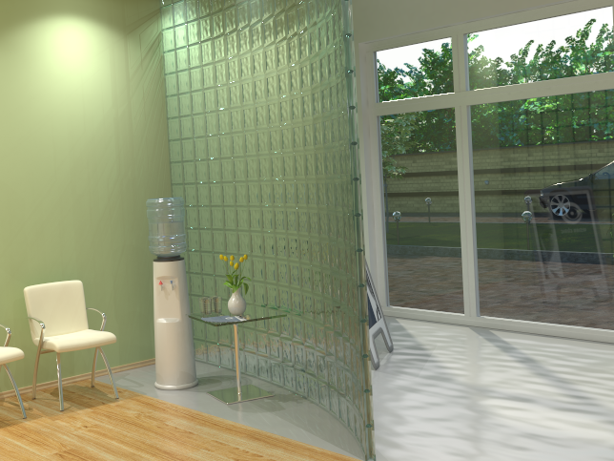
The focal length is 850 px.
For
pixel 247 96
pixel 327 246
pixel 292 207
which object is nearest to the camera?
pixel 327 246

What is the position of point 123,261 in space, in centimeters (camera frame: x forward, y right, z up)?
(733, -161, -28)

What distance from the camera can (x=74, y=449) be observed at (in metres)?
5.26

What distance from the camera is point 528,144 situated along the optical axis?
8.05m

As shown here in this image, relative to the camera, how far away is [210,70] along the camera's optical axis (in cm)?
705

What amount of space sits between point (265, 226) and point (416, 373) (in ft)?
5.52

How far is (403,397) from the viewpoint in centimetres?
616

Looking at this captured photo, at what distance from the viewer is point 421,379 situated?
6.65 metres

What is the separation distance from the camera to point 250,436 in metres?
5.39

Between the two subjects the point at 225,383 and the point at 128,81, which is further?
the point at 128,81

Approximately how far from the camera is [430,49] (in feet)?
28.7

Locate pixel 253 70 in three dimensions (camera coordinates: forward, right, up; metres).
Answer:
(6.51, -0.42, 1.24)

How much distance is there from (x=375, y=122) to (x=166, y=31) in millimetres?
2783

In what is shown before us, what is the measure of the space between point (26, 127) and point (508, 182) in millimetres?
4483

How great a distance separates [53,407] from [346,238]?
2.74 m

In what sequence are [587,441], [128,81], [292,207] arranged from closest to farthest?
[587,441] < [292,207] < [128,81]

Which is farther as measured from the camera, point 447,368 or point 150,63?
point 150,63

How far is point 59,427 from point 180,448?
106 cm

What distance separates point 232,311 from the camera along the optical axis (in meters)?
6.31

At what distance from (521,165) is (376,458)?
13.4ft

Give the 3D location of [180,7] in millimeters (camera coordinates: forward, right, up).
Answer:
(7307, -1106, 1956)

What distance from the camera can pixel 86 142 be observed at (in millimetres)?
7049

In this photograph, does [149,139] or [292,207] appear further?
[149,139]
